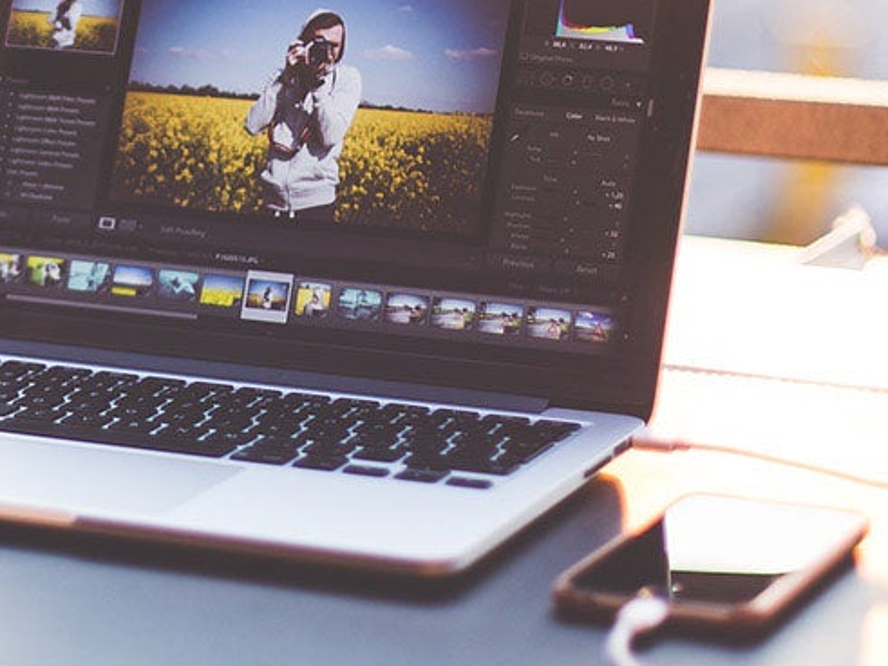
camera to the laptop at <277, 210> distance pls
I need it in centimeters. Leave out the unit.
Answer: 109.5
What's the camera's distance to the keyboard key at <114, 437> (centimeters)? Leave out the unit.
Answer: 98.9
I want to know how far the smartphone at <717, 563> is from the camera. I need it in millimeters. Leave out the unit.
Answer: 906
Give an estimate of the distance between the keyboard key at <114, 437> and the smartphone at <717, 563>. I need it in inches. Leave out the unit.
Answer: 8.2
